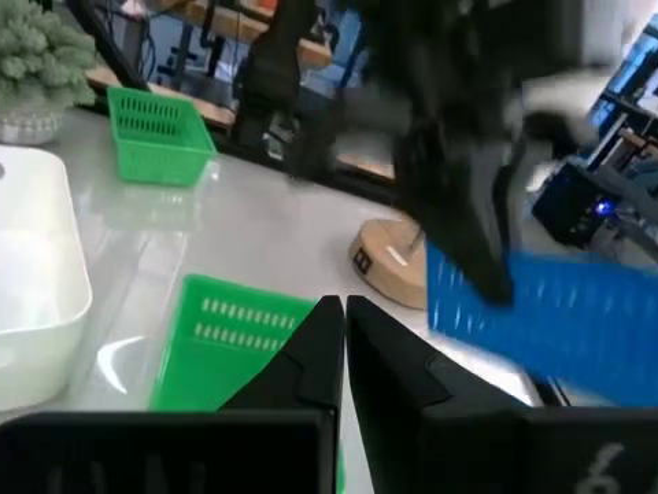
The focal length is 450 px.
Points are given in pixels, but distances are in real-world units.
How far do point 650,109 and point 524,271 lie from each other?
14.663ft

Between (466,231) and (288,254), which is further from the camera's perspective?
(288,254)

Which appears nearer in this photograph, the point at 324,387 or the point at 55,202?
the point at 324,387

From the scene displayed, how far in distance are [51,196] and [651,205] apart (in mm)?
4003

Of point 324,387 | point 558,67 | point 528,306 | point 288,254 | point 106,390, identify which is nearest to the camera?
point 324,387

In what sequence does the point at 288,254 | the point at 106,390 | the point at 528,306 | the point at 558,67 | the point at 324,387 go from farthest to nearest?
the point at 288,254
the point at 106,390
the point at 528,306
the point at 558,67
the point at 324,387

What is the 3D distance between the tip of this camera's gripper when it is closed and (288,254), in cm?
40.4

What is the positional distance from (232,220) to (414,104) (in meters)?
0.359

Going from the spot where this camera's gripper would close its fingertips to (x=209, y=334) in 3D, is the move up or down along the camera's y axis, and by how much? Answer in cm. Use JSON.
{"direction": "down", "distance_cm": 5.1}

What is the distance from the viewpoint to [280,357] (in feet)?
0.244

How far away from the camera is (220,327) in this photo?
354mm

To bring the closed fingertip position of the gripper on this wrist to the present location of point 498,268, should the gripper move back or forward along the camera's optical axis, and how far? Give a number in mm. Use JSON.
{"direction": "forward", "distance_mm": 93}

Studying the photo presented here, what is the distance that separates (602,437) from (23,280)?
401 mm

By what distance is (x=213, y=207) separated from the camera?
1.723ft

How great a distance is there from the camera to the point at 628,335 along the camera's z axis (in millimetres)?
176

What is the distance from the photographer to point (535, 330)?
20.1cm

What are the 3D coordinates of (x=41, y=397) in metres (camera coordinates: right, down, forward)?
(-0.181, 0.094, 0.273)

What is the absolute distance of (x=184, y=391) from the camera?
1.028ft

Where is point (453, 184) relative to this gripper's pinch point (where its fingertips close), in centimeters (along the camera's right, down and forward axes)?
(4.8, -4.6, 9.0)

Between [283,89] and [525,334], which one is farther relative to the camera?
[283,89]

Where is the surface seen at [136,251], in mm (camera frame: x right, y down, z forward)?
(-182, 4, 416)

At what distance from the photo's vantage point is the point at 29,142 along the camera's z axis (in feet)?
1.537

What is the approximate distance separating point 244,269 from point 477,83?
1.037 feet

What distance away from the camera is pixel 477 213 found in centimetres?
19.9

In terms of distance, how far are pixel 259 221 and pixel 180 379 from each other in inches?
9.98

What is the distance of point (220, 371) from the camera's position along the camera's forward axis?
34.0cm

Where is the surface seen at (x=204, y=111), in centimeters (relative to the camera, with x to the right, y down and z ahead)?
(-19.5, -21.1, 69.4)
